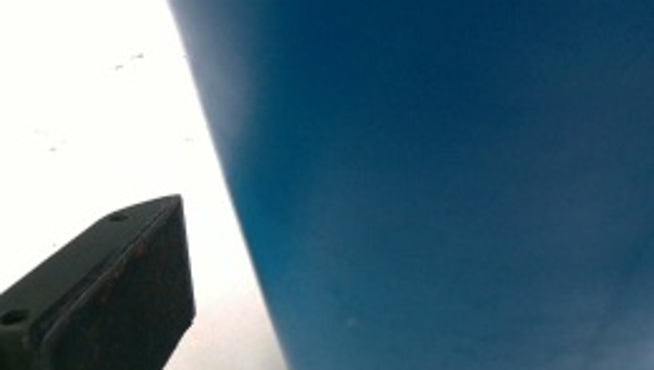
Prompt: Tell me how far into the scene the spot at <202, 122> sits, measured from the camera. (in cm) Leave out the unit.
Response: 23.2

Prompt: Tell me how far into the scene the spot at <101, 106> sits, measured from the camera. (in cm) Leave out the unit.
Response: 24.3

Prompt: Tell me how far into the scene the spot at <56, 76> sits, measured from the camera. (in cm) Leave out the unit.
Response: 26.0

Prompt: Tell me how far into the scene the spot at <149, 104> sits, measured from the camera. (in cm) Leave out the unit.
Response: 24.1

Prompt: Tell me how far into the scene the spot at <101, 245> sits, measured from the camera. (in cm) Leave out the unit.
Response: 7.9

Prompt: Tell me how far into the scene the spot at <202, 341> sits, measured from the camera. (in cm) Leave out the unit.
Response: 16.6

